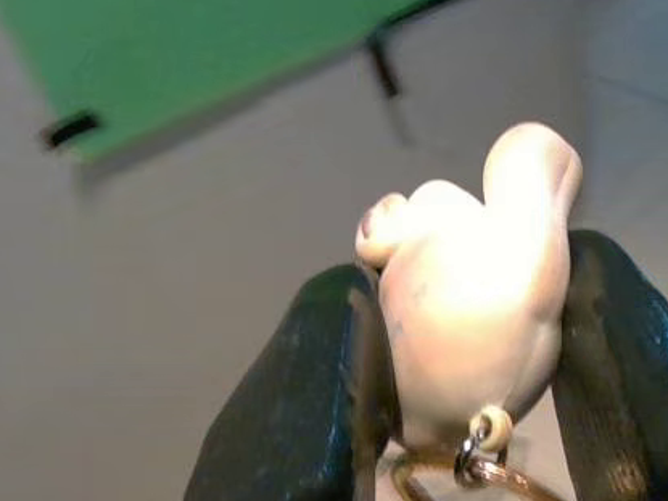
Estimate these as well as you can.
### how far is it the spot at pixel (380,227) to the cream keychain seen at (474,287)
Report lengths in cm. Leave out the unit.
2.4

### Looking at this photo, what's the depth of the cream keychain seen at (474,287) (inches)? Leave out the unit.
3.1

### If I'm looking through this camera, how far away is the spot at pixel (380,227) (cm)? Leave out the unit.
10.0

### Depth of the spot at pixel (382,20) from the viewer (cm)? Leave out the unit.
63.8

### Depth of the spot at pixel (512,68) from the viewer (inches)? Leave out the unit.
30.5

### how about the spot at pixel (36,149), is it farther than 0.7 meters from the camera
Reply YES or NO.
NO

